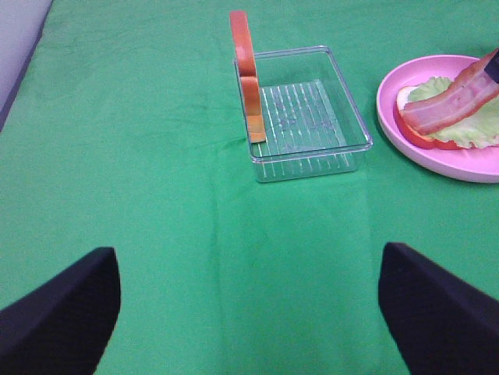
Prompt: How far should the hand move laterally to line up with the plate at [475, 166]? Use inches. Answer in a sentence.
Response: The sideways correction needed to align the end effector with the plate at [475, 166] is 10.3 in to the right.

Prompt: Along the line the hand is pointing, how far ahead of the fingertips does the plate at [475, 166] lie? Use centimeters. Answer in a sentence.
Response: The forward offset of the plate at [475, 166] from the gripper's fingertips along the approach axis is 30.8 cm.

